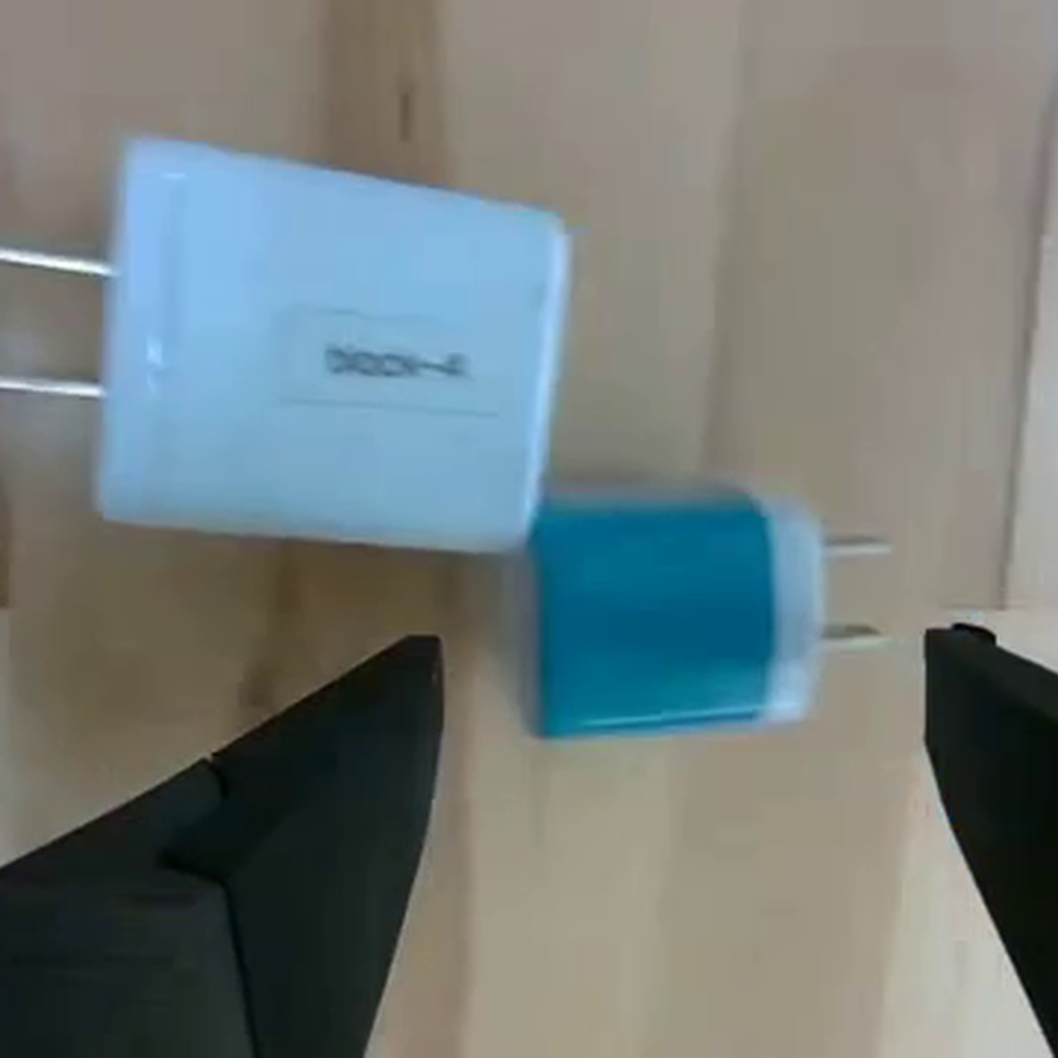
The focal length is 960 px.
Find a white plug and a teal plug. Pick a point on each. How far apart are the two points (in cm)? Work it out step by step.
White plug: pixel (330, 348), depth ≈ 9.8 cm
Teal plug: pixel (674, 612), depth ≈ 11.1 cm
Difference in the image plane ≈ 4.6 cm
Depth difference = 11.1 − 9.8 = 1.3 cm
Straight-line distance = √(difference in the image plane² + depth difference²) = √(4.6² + 1.3²) = 4.8 cm
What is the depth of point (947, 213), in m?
0.15
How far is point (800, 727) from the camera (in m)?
0.16
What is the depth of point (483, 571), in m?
0.14
